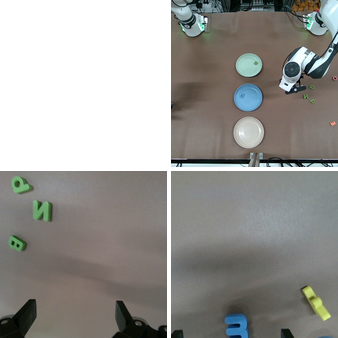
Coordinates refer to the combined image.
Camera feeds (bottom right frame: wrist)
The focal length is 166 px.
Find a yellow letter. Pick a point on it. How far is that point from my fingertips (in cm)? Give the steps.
Where the fingertips would meet: at (232, 331), depth ≈ 16.4 cm
Yellow letter: at (316, 303), depth ≈ 16.4 cm
Ahead = object depth − fingertip depth = 16.4 − 16.4 = 0.0 cm
Right of the fingertips ≈ 8.3 cm
Down from the fingertips ≈ -2.8 cm
Distance = √(ahead² + right² + down²) = √(0.0² + 8.3² + (-2.8)²) = 8.8 cm
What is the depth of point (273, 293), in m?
0.179
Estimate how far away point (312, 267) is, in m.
0.173
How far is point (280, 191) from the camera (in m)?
0.162
